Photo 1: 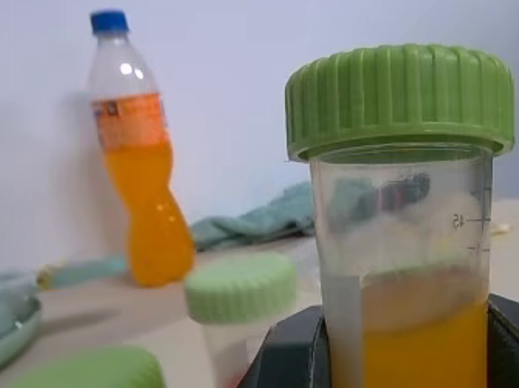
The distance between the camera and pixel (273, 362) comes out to 0.077 m.
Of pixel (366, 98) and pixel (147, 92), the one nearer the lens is pixel (366, 98).
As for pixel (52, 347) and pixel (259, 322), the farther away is pixel (52, 347).
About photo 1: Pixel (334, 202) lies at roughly 0.086 m from the camera.
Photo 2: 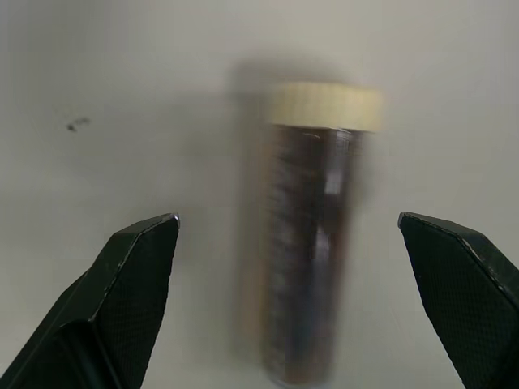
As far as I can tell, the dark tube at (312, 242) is 0.113 m from the camera.
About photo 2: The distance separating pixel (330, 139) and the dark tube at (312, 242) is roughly 0.036 m.
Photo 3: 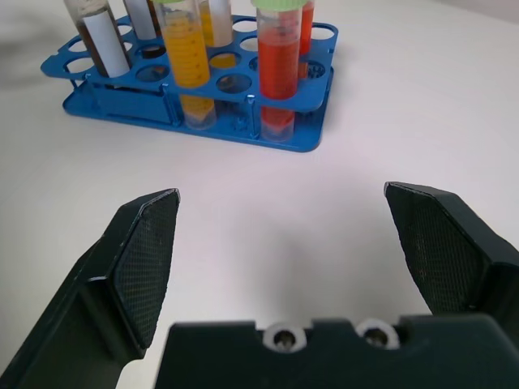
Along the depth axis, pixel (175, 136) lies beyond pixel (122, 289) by 0.208 m.
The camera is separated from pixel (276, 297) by 0.184 m.
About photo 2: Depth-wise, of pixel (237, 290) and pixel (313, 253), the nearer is pixel (313, 253).
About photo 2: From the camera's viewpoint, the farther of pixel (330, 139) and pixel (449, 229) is pixel (330, 139).
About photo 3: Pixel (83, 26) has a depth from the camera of 0.223 m.
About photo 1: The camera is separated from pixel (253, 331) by 0.192 m.
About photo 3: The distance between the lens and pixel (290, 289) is 0.187 m.
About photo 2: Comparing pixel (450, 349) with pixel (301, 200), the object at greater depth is pixel (301, 200).
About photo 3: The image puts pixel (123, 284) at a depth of 0.064 m.
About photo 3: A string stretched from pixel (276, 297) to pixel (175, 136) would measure 0.161 m.
